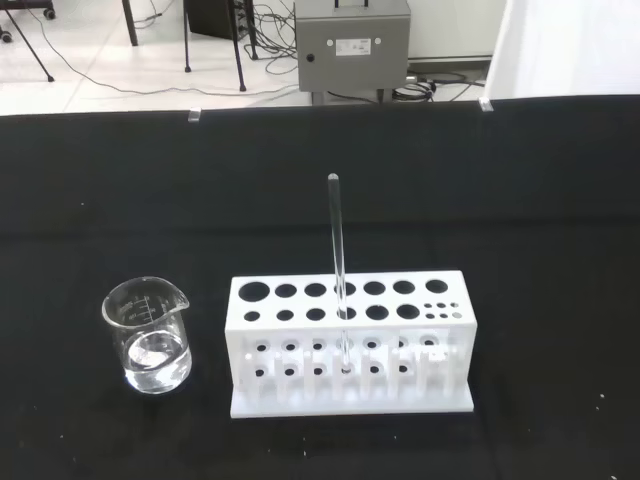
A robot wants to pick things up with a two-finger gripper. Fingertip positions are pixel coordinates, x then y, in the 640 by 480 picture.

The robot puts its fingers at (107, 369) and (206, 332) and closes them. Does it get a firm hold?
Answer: No

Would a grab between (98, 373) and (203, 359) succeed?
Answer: No

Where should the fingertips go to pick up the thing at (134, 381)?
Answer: [[100, 337], [196, 307]]

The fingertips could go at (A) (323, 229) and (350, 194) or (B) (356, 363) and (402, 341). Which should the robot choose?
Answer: A

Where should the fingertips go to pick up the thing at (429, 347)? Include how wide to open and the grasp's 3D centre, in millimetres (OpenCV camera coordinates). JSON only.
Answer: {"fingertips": [[344, 195], [347, 224]], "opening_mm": 37, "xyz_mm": [18, -24, 469]}

